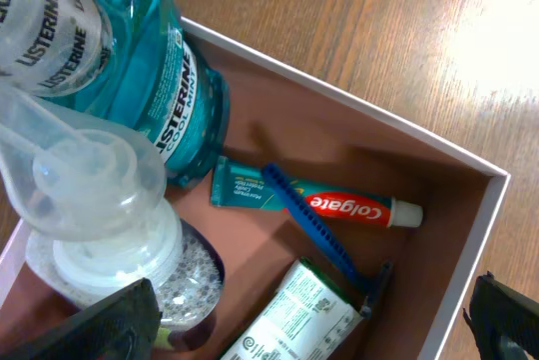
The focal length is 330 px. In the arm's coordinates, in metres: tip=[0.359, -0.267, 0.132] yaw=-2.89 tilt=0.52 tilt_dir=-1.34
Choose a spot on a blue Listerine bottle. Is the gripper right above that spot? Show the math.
Blue Listerine bottle: at (86, 61)
Spot straight below the gripper: (311, 241)
Offset right in the picture ≈ -0.062 m
Offset up in the picture ≈ 0.064 m
Picture right, in the arm's axes = (cos(yaw), sin(yaw)) = (cos(-2.89), sin(-2.89)) = (-0.969, -0.249)
Picture up, in the arm's axes = (-sin(yaw), cos(yaw)) = (0.249, -0.969)
Move = offset right · picture right + offset up · picture up = -0.062 · (-0.969, -0.249) + 0.064 · (0.249, -0.969) = (0.076, -0.047) m
New position = tip + move = (0.359, -0.267) + (0.076, -0.047) = (0.435, -0.314) m
Distance to move = √(0.076² + (-0.047)²) = 0.089 m
Lined up (within 0.02 m)? 0.089 ≥ 0.02, so no
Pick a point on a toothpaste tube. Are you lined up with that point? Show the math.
Toothpaste tube: at (241, 190)
Spot straight below the gripper: (311, 241)
Offset right in the picture ≈ -0.049 m
Offset up in the picture ≈ 0.034 m
Picture right, in the arm's axes = (cos(yaw), sin(yaw)) = (cos(-2.89), sin(-2.89)) = (-0.969, -0.249)
Picture up, in the arm's axes = (-sin(yaw), cos(yaw)) = (0.249, -0.969)
Move = offset right · picture right + offset up · picture up = -0.049 · (-0.969, -0.249) + 0.034 · (0.249, -0.969) = (0.056, -0.021) m
New position = tip + move = (0.359, -0.267) + (0.056, -0.021) = (0.415, -0.288) m
Distance to move = √(0.056² + (-0.021)²) = 0.060 m
Lined up (within 0.02 m)? 0.060 ≥ 0.02, so no
